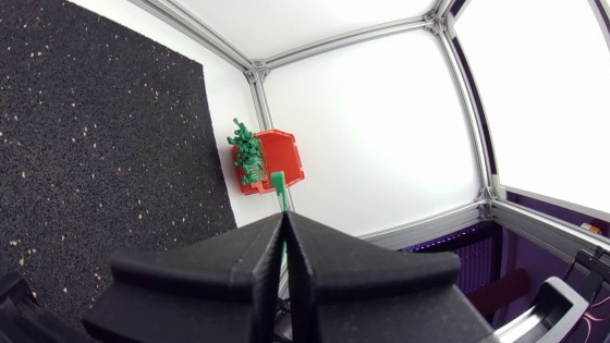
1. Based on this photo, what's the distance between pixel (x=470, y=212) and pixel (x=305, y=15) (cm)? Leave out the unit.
87.2
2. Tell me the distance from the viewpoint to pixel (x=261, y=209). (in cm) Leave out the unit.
70.7
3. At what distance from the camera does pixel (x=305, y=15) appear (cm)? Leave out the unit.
62.9
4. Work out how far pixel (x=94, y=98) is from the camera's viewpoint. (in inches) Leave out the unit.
8.5
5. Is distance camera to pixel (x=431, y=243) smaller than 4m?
yes
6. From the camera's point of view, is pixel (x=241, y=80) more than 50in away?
no
